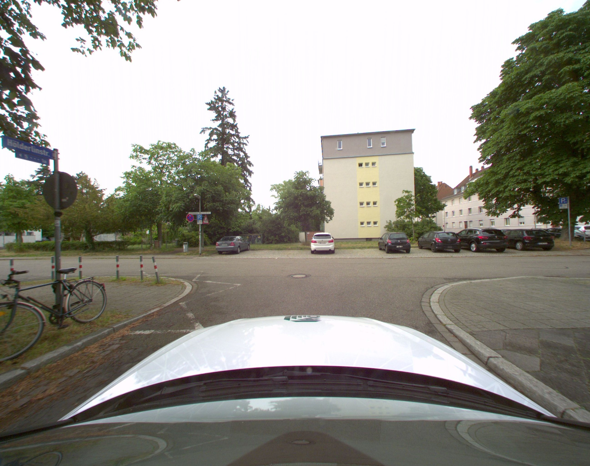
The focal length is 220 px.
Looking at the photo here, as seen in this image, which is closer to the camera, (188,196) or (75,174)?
(75,174)

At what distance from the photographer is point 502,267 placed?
26.8ft

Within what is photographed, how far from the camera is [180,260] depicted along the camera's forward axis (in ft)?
43.2

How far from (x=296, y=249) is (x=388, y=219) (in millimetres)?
16724

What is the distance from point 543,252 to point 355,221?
19323 mm

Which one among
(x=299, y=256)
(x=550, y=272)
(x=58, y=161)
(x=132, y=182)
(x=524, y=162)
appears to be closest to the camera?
(x=58, y=161)

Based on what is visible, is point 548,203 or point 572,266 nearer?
point 572,266

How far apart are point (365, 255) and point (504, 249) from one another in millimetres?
9073

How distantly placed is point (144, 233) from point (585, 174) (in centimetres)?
4923

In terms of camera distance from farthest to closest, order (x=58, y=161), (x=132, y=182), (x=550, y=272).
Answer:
(x=132, y=182), (x=550, y=272), (x=58, y=161)

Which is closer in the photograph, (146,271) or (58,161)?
(58,161)

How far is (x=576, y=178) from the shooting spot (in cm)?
1343

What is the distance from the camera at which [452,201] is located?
196 ft

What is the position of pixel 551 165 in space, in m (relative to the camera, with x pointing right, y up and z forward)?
(16.57, 4.33, 14.50)

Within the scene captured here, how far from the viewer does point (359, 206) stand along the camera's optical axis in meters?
31.3

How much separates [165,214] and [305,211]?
11.9m

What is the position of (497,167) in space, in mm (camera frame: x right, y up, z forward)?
(17261, 5543, 19253)

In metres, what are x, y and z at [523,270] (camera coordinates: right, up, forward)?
(7.70, -1.32, 7.58)

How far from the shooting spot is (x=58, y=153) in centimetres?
343

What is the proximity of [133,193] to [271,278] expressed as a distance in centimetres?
1717

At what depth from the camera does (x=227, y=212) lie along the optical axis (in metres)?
20.2

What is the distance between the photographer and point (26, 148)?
3112 mm

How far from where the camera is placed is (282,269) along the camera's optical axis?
8.98 m
